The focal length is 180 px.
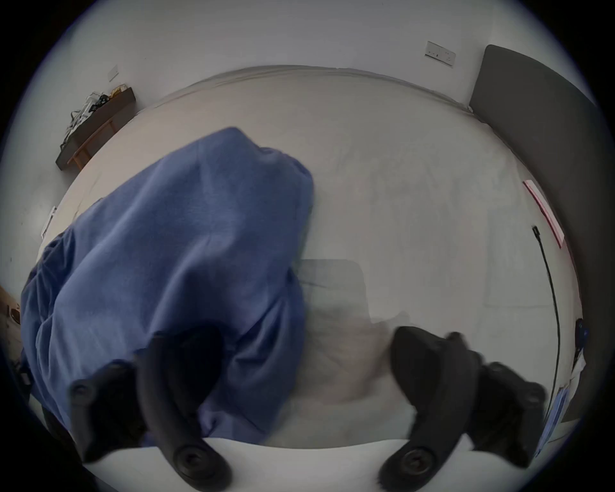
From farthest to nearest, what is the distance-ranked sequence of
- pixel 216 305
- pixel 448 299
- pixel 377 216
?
1. pixel 377 216
2. pixel 448 299
3. pixel 216 305

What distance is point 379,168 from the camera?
172 millimetres

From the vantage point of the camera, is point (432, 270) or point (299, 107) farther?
point (299, 107)

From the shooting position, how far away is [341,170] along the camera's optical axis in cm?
16.8

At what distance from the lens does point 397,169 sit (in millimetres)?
172

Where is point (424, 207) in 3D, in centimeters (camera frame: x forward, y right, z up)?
(14.6, 11.1, 3.7)

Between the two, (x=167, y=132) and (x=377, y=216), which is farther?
(x=167, y=132)

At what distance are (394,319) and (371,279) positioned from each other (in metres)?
0.031

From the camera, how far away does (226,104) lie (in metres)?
0.304

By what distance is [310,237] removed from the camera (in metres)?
0.129

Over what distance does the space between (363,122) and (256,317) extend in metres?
0.294

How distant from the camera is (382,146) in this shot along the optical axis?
0.196 meters

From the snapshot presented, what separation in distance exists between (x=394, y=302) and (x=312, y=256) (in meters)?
0.064

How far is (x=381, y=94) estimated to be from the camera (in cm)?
35.0

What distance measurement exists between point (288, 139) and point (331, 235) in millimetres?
149

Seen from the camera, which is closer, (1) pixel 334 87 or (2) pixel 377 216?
(2) pixel 377 216

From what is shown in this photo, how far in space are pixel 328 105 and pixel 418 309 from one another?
345 millimetres

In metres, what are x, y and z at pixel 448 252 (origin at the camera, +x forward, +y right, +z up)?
(0.123, 0.119, -0.005)

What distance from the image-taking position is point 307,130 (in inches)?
8.36

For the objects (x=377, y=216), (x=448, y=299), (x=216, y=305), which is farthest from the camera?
(x=377, y=216)

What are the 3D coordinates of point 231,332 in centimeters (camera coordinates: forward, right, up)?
(7.7, -3.7, -4.2)

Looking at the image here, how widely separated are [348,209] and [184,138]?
305mm

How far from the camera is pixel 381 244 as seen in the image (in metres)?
0.127
